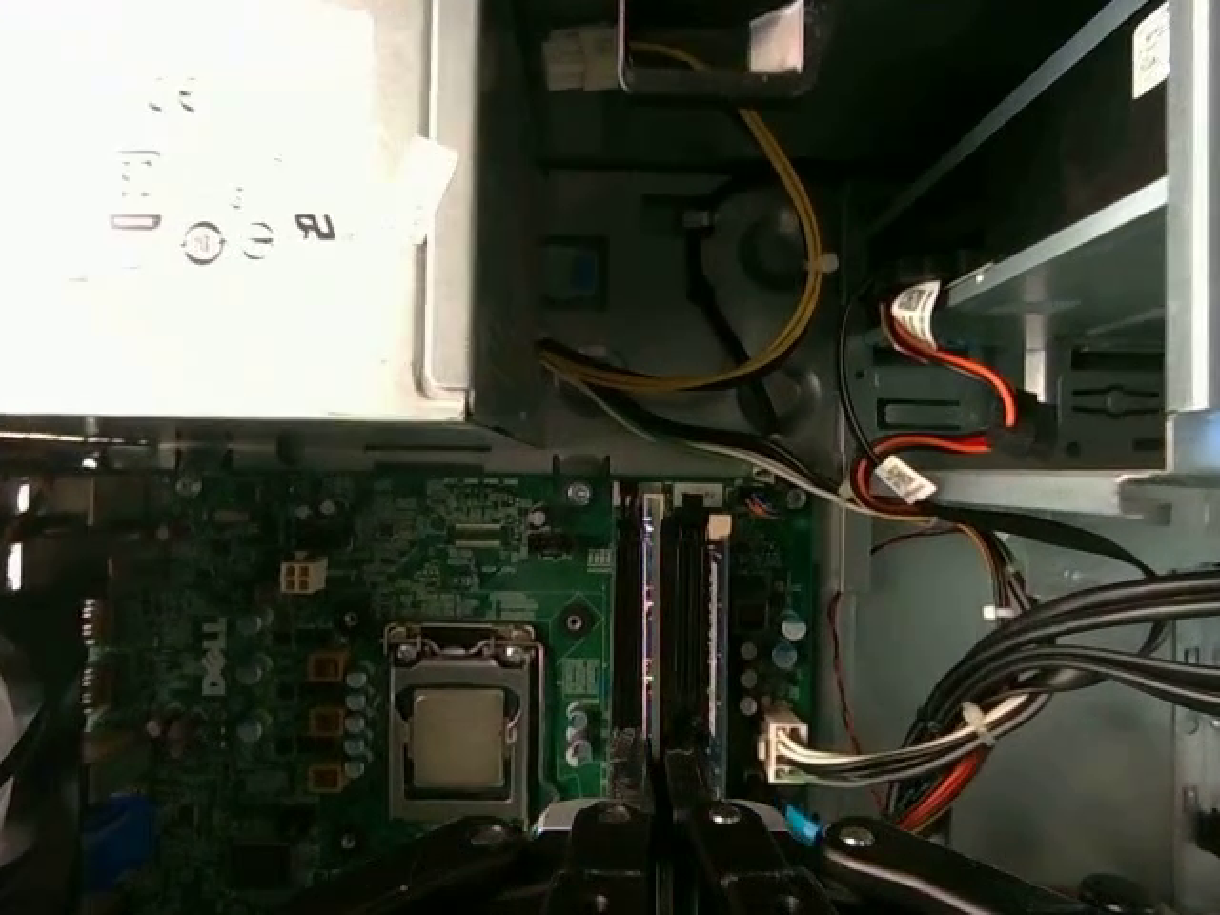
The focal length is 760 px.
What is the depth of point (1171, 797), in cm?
27.7
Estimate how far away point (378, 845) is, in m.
0.251
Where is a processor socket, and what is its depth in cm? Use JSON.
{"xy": [464, 681], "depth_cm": 24.9}
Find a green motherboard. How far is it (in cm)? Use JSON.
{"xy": [353, 662], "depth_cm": 25.1}
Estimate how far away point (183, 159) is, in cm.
11.2
